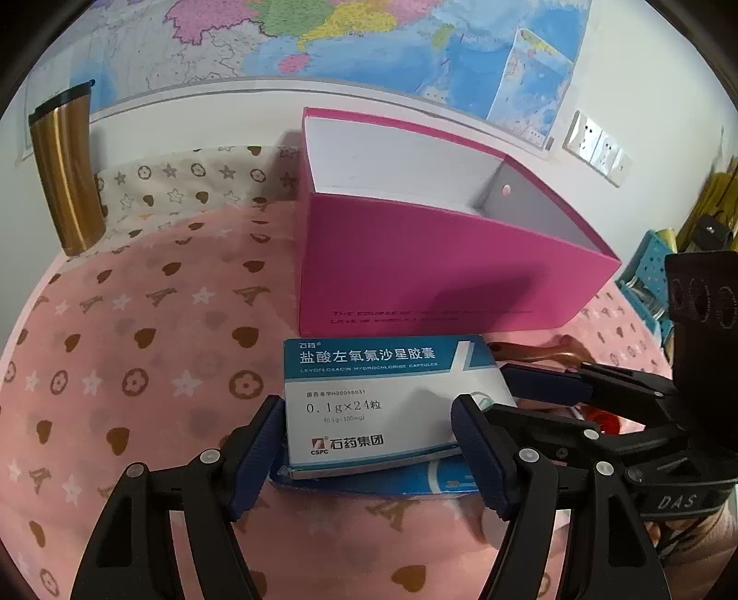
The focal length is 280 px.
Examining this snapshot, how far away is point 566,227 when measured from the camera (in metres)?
0.260

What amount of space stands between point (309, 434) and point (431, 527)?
90 mm

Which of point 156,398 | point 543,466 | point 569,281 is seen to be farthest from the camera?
point 569,281

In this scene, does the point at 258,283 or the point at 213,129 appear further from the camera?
the point at 213,129

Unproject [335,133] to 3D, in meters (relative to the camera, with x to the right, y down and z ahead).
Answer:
(-0.040, -0.222, 0.274)

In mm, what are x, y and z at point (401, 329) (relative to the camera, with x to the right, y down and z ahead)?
(21, 4, 198)

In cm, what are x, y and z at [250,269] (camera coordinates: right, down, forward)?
(-10.1, -4.6, 22.0)

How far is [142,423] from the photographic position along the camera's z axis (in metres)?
0.119

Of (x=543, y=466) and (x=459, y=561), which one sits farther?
(x=459, y=561)

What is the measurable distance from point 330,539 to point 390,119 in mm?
386

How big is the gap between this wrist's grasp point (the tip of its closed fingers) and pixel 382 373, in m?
0.014

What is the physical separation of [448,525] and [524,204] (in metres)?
0.375

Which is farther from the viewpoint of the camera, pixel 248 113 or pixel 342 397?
pixel 248 113

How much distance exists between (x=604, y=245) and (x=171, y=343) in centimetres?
39.5

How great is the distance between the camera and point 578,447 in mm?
79

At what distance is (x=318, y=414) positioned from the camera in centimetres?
11.2

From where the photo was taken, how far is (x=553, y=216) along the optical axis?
27.6 cm

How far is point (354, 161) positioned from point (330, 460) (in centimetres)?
32.8

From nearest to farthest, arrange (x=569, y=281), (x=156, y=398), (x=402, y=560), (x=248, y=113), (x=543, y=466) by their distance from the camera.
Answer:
(x=543, y=466)
(x=402, y=560)
(x=156, y=398)
(x=569, y=281)
(x=248, y=113)

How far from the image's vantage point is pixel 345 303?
16.3 cm

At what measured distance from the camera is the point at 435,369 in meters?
0.140

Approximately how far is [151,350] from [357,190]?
0.299 metres

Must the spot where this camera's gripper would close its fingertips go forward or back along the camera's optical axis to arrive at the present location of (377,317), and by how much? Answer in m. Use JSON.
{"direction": "forward", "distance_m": 0.050}

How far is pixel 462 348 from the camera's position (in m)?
0.154

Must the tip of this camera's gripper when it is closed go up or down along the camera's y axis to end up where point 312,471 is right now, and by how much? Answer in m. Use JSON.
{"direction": "down", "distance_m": 0.022}

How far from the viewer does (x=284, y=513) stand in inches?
4.47

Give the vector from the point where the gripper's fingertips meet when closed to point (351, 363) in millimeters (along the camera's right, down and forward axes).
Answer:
(-8, -17, 2)
